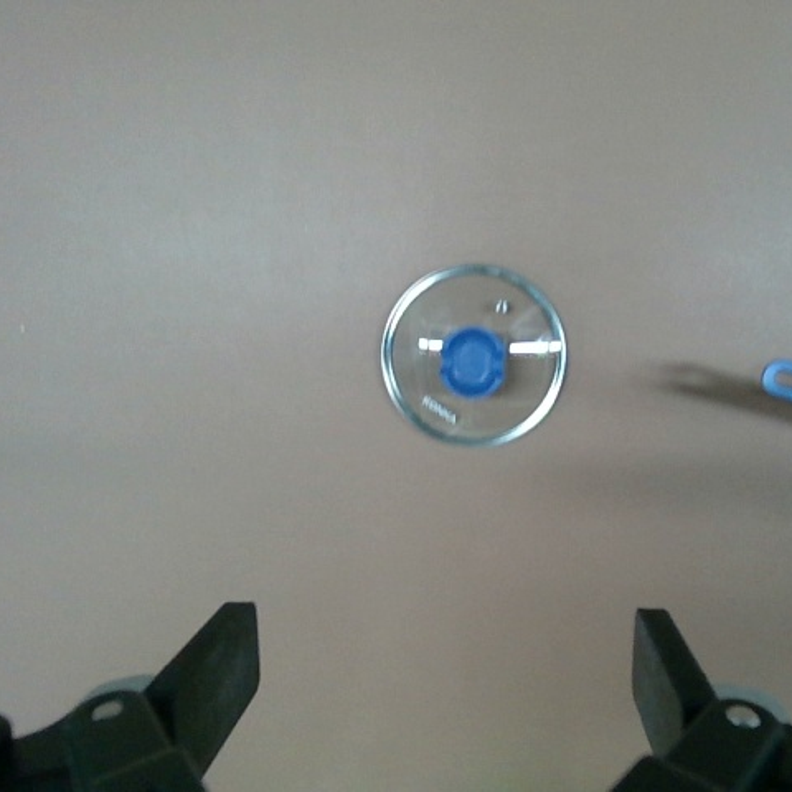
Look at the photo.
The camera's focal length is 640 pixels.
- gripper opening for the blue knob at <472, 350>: 53 mm.
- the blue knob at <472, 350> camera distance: 550 mm.
